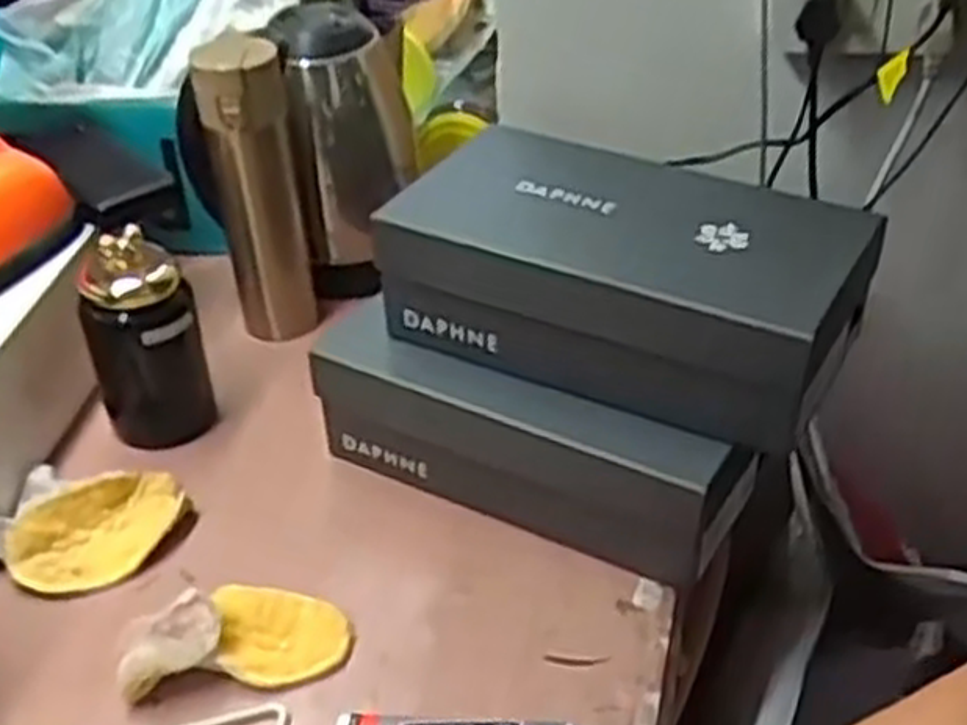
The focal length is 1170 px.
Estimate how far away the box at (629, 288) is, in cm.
78.5
